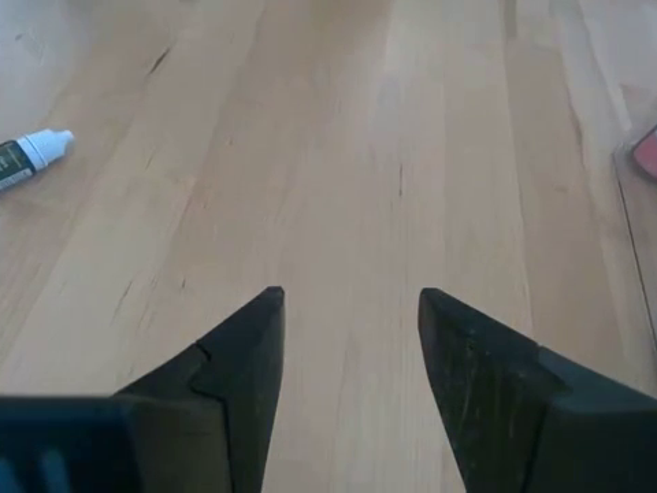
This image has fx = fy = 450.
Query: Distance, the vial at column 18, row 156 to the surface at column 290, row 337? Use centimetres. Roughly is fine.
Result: The actual distance between the vial at column 18, row 156 and the surface at column 290, row 337 is close to 16 cm.
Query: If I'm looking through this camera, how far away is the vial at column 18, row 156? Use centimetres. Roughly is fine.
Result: The range from the camera to the vial at column 18, row 156 is 21 cm.
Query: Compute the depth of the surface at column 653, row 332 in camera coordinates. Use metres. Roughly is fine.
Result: Measured from the camera, the surface at column 653, row 332 is 0.24 m away.
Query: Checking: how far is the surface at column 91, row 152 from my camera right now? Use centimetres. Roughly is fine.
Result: The depth of the surface at column 91, row 152 is 23 cm.
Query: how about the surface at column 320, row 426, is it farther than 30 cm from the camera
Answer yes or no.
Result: no
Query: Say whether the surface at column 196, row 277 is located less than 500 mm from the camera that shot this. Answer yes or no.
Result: yes
